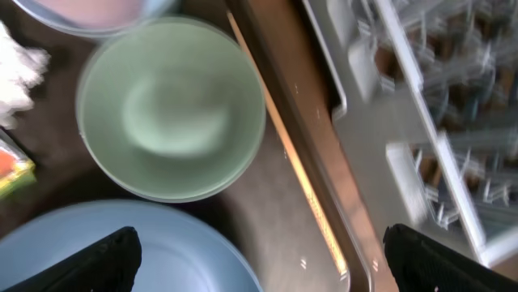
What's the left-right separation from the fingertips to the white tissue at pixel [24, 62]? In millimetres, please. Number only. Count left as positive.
160
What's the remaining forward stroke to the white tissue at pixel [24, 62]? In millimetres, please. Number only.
112
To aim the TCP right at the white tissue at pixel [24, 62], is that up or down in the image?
up
